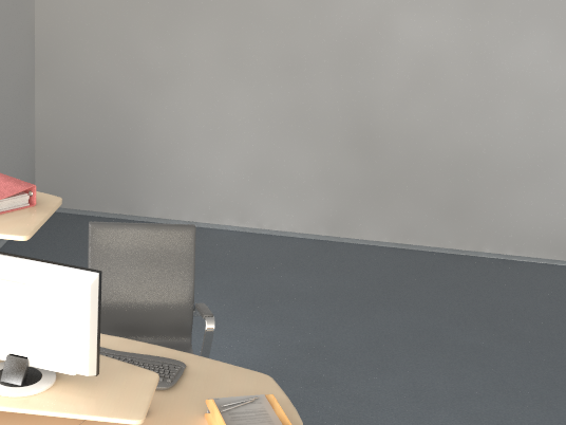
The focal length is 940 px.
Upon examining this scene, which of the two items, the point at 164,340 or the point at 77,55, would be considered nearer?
the point at 164,340

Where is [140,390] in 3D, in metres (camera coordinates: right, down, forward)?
(-0.48, 0.60, 3.15)

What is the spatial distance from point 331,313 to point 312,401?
1.22 meters

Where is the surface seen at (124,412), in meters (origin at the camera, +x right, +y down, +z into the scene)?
(-0.51, 0.65, 3.00)

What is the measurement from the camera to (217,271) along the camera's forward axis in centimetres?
669

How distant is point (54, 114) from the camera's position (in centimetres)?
739

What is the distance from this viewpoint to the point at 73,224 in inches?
289

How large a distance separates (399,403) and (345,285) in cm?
168

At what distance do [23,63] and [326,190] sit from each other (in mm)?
2473

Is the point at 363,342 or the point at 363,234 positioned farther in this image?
the point at 363,234

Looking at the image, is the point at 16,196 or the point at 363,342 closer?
the point at 16,196

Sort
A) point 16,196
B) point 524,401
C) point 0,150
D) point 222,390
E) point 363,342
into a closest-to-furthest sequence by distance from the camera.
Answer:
point 16,196, point 222,390, point 524,401, point 363,342, point 0,150

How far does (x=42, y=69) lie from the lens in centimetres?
729

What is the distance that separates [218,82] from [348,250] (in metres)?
1.64

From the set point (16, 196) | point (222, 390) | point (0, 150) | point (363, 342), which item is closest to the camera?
point (16, 196)

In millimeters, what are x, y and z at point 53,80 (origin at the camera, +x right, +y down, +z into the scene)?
(-1763, -1005, 7310)

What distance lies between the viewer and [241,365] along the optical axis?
210 inches

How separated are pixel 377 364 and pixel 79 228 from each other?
2870 millimetres

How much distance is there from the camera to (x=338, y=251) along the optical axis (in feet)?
24.1

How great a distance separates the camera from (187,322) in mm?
4365

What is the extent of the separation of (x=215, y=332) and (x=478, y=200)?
8.97ft

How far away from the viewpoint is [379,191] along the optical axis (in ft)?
24.4

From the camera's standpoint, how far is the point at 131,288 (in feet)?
14.0
